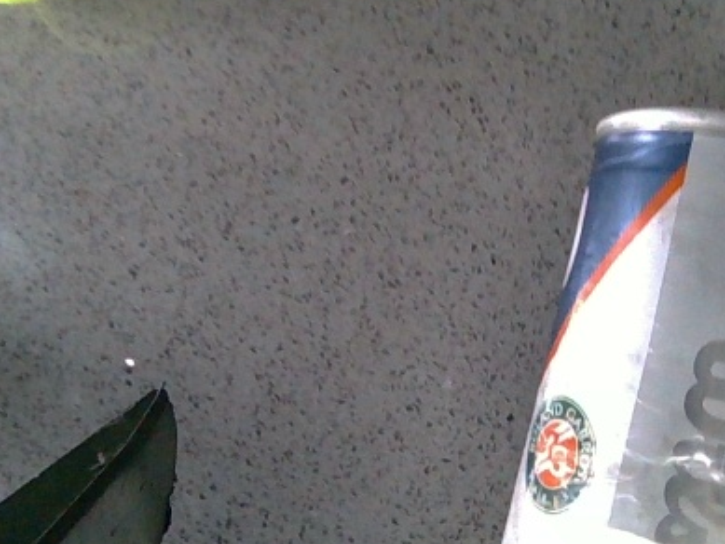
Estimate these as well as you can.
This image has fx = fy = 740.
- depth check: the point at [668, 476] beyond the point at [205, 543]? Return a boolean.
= False
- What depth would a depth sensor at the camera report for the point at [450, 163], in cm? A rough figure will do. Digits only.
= 28
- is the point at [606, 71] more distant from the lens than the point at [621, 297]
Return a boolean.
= True
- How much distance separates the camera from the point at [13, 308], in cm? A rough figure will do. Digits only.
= 34
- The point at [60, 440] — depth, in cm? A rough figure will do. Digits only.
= 32
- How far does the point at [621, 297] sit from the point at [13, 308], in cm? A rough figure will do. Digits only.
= 27
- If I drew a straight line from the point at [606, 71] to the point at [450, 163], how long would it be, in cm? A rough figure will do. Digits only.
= 6
